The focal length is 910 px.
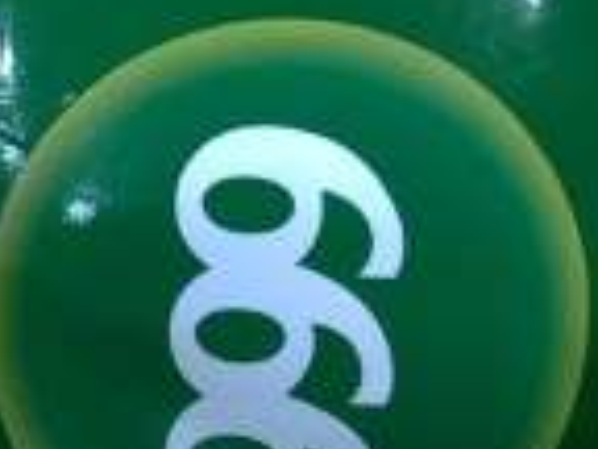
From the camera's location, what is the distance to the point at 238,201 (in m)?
0.080

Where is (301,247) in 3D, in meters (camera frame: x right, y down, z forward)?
(0.000, 0.002, 0.081)

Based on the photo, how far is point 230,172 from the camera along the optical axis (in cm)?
8.0

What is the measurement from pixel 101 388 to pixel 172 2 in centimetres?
3.5

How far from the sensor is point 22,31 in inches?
2.98

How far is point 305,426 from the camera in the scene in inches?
3.32

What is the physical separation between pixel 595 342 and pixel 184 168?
4.1 cm

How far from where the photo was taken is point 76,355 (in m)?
0.081

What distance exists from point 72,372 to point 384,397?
0.093 feet

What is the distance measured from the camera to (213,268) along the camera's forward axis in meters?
0.081

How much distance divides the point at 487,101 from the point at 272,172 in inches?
0.77

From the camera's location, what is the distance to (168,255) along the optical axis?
0.080m

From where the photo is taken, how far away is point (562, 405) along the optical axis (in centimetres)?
8.8

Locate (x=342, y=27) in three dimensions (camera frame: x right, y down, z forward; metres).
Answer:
(0.004, -0.017, 0.078)

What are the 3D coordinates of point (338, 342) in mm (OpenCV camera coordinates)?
(3, 11, 83)

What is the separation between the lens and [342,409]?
8.4 centimetres

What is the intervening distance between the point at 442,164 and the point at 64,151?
33mm

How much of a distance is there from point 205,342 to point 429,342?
0.020 meters
